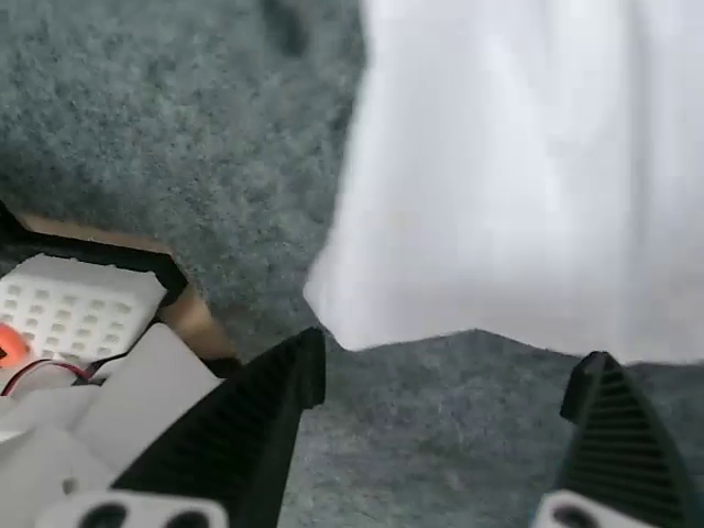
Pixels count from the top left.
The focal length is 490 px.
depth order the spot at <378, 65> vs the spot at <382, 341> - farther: The spot at <382, 341>.
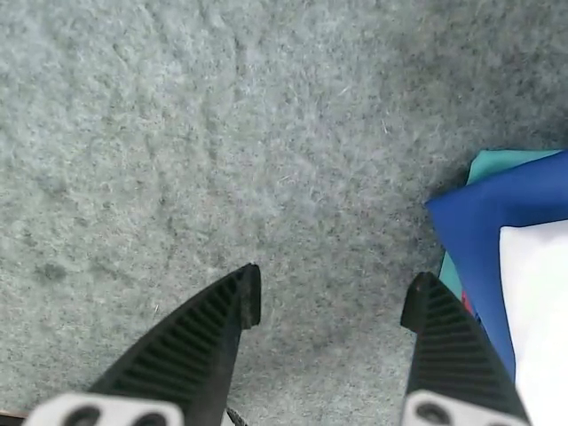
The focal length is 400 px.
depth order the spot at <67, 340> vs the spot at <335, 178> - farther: The spot at <67, 340>.
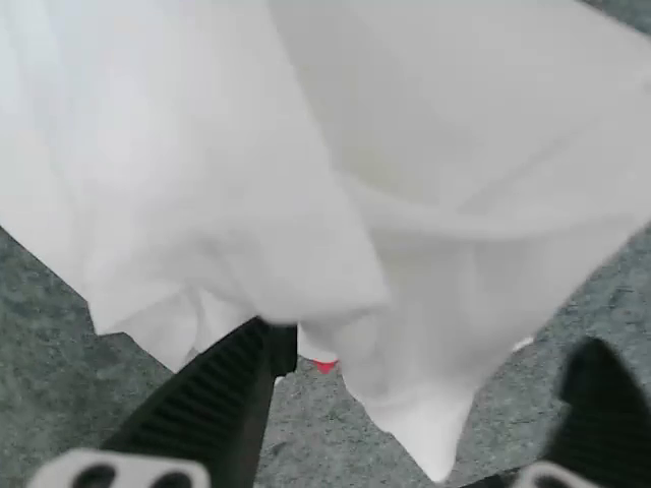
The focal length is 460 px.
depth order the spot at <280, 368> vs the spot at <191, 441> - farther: The spot at <280, 368>.
